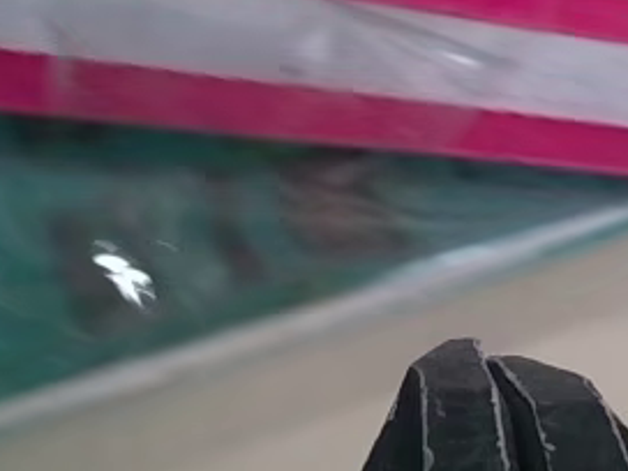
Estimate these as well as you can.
what depth is the spot at pixel (x=206, y=54) at
No need to be exact. Don't use digits. Answer: one hundred twenty-six millimetres
What distance separates the spot at pixel (x=402, y=176) from the camera? No need to be exact. Don't use digits. Answer: one hundred fifty-two millimetres
How far is the spot at pixel (x=234, y=322) from where the picture was taken? No need to be exact. Don't use digits. Answer: one hundred thirty-eight millimetres
How far into the scene is the spot at pixel (x=610, y=91), counting from the camera? No need to be exact. Don't use digits. Answer: one hundred thirty-nine millimetres
